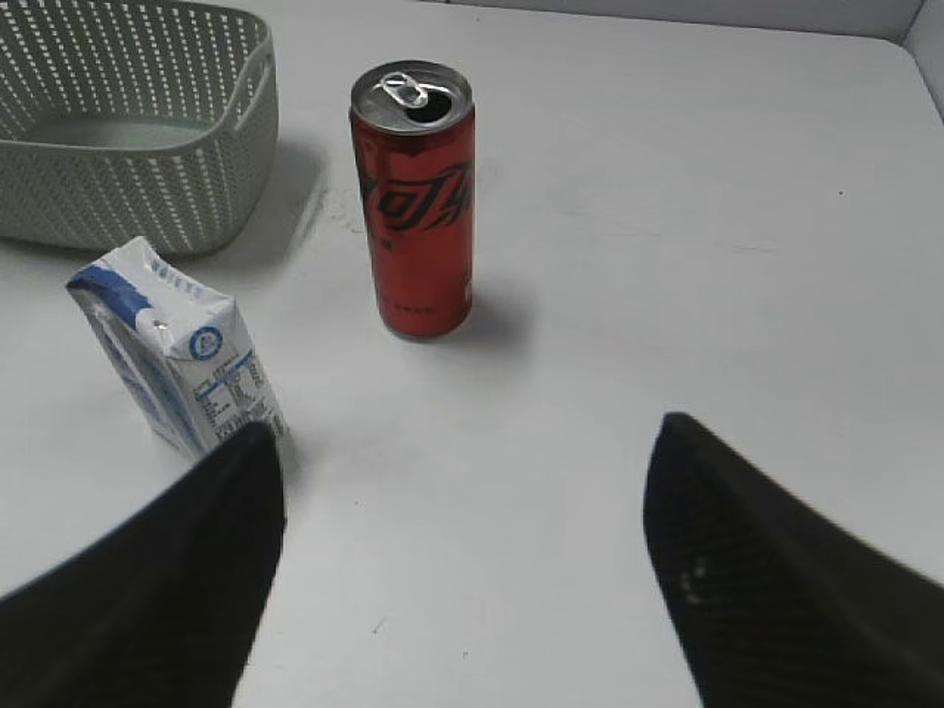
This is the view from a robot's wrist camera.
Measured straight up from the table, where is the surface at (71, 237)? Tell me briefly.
The surface at (71, 237) is 2.2 cm above the table.
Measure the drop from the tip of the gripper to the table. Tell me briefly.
The fingertips are 20.5 cm off the table.
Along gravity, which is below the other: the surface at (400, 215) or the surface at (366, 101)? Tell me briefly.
The one that's lower is the surface at (400, 215).
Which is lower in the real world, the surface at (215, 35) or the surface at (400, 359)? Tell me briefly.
Of the surface at (215, 35) and the surface at (400, 359), the surface at (400, 359) is lower.
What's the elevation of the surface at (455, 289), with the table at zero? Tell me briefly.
Relative to the table, the height of the surface at (455, 289) is 3.4 cm.
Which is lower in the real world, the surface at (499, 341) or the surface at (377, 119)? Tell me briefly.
Of the surface at (499, 341) and the surface at (377, 119), the surface at (499, 341) is lower.
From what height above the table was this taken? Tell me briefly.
The lens's height over the table is 31.5 cm.
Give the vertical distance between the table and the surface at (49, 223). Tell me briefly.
The surface at (49, 223) is 3.5 cm above the table.
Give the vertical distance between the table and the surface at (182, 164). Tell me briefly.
The surface at (182, 164) is 8.3 cm above the table.
